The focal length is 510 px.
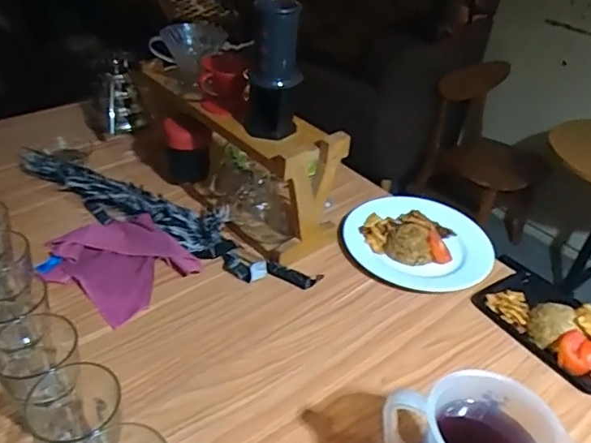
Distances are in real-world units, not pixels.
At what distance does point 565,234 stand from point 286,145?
231.8cm

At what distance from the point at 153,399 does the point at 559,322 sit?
572mm

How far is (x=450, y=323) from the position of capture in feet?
2.595

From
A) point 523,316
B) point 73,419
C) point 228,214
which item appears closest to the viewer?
point 73,419

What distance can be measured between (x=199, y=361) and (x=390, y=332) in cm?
28.3

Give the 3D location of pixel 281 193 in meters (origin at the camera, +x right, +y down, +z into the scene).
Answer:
(-0.024, -0.048, 0.871)

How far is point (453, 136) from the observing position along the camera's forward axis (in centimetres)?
269.3

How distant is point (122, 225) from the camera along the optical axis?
883 mm

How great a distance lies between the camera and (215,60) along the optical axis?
2.895ft

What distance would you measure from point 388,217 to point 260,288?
30.2 centimetres

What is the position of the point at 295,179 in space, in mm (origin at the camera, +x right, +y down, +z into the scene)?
(0, -63, 779)

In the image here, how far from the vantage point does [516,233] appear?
2758mm

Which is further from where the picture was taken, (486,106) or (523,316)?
(486,106)

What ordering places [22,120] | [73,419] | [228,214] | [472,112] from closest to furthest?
1. [73,419]
2. [228,214]
3. [22,120]
4. [472,112]

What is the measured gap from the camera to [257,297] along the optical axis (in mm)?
795

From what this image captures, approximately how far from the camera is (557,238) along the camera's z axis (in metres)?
2.659

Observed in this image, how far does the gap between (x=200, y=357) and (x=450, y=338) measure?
0.365 metres

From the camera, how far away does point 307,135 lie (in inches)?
31.66

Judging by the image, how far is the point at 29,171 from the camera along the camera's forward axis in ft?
3.245

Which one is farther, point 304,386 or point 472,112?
point 472,112

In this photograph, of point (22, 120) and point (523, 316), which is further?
point (22, 120)

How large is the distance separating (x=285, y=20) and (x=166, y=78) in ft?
1.040

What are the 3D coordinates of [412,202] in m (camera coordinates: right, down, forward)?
(0.226, -0.037, 0.999)
